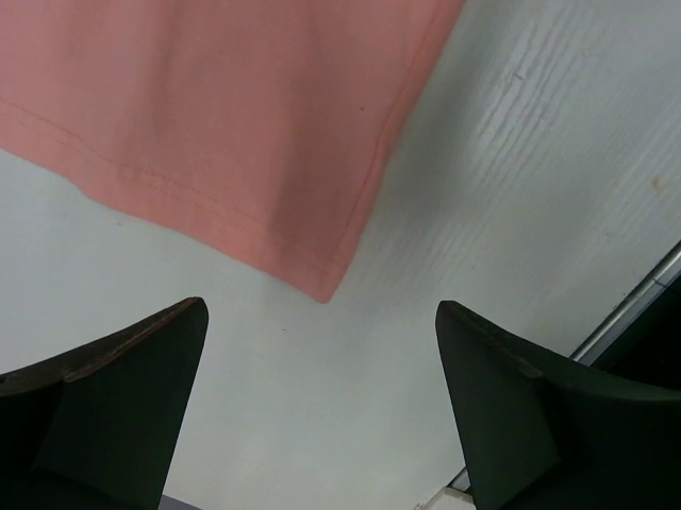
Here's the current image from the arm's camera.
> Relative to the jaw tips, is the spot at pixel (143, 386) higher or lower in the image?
lower
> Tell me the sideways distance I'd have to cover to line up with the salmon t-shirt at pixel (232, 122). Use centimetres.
4.0 to the left
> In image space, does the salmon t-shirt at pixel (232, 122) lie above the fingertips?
yes
